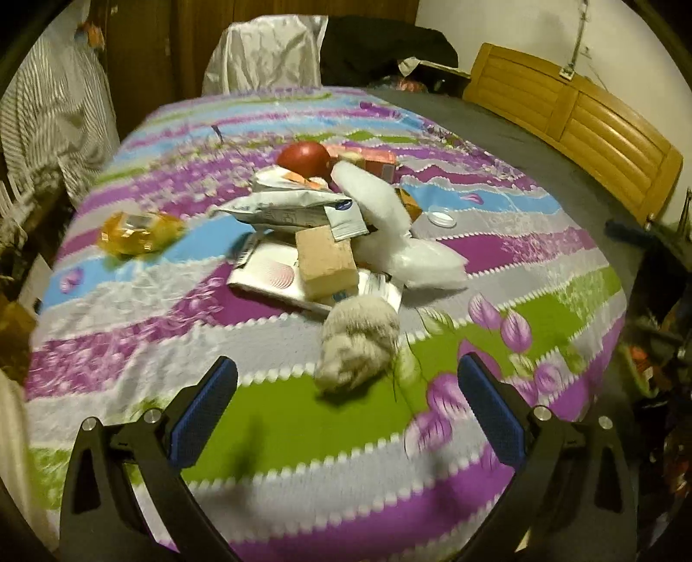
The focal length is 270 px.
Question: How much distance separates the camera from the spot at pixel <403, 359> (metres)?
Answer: 0.177 metres.

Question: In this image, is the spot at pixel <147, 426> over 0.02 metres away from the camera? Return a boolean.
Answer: True

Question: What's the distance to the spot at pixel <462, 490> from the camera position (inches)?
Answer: 4.6 inches.

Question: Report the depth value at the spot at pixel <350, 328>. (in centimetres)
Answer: 14.8 centimetres.

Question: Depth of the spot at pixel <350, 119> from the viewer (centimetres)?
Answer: 57.9 centimetres.

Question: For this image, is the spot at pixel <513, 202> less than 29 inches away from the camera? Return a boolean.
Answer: True

